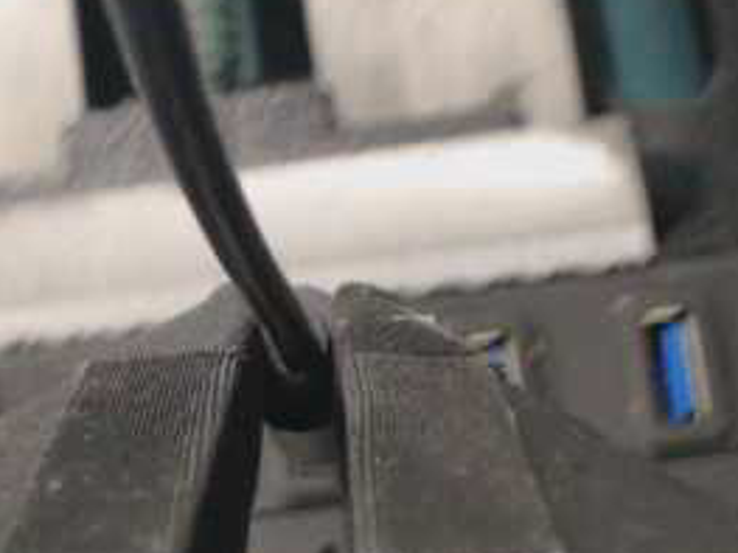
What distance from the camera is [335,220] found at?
0.213 metres

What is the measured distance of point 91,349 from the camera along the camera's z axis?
0.690 feet

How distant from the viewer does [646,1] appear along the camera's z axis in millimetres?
277

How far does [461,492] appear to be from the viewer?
10.5 cm

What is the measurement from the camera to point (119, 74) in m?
0.249

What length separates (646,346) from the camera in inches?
8.25

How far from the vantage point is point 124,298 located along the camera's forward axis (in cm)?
21.2

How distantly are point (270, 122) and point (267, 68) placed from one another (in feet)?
0.169

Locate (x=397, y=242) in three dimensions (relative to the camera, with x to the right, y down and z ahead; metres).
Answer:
(0.003, -0.004, 0.213)

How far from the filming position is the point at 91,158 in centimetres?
22.1

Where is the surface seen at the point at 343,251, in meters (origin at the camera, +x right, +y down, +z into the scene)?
(-0.003, -0.003, 0.213)

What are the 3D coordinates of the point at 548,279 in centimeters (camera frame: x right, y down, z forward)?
(2.1, 0.0, 21.4)

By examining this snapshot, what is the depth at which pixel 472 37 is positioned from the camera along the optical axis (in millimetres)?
246
